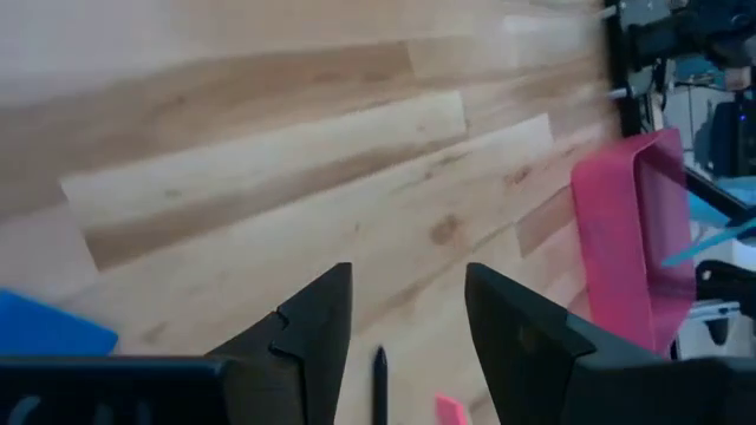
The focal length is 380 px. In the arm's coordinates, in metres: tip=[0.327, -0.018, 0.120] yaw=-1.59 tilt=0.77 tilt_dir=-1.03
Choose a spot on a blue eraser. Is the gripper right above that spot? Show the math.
Blue eraser: at (43, 331)
Where the gripper would land: (245, 255)
Gap right in the picture ≈ -0.086 m
Gap up in the picture ≈ -0.028 m
Picture right, in the arm's axes = (cos(yaw), sin(yaw)) = (cos(-1.59), sin(-1.59)) = (-0.019, -1.000)
Picture up, in the arm's axes = (-sin(yaw), cos(yaw)) = (1.000, -0.019)
Move = gap right · picture right + gap up · picture up = -0.086 · (-0.019, -1.000) + (-0.028) · (1.000, -0.019) = (-0.026, 0.087) m
Target = tip + move = (0.327, -0.018) + (-0.026, 0.087) = (0.301, 0.069) m
Distance to move = √((-0.026)² + 0.087²) = 0.091 m
Lined up (within 0.02 m)? 0.091 ≥ 0.02, so no
